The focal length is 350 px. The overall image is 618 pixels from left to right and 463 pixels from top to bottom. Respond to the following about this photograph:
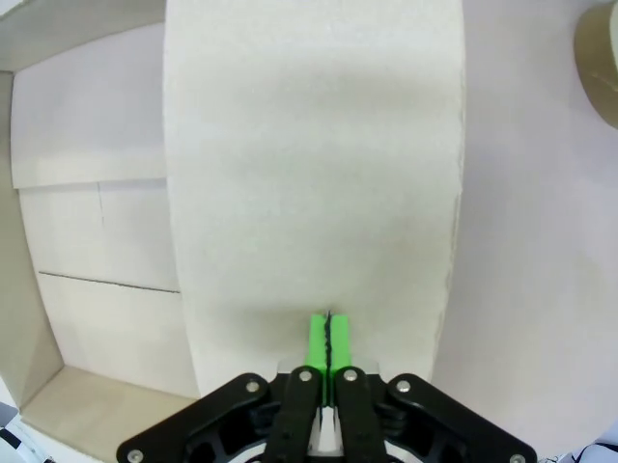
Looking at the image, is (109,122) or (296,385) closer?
(296,385)

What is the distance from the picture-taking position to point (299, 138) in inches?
5.19

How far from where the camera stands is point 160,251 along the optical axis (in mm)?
265

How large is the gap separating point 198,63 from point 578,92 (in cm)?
26.7

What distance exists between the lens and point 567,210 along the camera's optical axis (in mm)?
221

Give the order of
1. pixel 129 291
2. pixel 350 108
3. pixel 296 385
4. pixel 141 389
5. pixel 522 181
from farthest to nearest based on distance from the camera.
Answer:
pixel 141 389
pixel 129 291
pixel 522 181
pixel 350 108
pixel 296 385

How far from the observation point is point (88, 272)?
28.1 cm

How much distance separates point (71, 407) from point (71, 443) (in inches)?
1.99

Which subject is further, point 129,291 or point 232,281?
point 129,291

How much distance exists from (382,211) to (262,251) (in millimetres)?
54

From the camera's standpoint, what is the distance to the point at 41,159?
250 millimetres

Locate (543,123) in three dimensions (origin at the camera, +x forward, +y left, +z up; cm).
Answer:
(20.4, -17.3, 8.7)

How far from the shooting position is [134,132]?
236 millimetres

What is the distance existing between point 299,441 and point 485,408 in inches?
11.65

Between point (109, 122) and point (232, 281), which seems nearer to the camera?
point (232, 281)

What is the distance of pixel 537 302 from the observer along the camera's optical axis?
24.6 centimetres

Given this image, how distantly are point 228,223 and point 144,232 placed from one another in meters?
0.154

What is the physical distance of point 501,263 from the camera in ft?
0.788

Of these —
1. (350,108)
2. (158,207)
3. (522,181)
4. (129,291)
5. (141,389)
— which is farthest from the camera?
(141,389)

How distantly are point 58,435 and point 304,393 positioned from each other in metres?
0.314

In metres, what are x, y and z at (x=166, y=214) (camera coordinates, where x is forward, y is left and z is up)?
(0.254, 0.113, 0.021)

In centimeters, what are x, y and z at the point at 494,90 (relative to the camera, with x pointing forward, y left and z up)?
(20.3, -13.0, 10.6)

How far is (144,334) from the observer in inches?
11.57
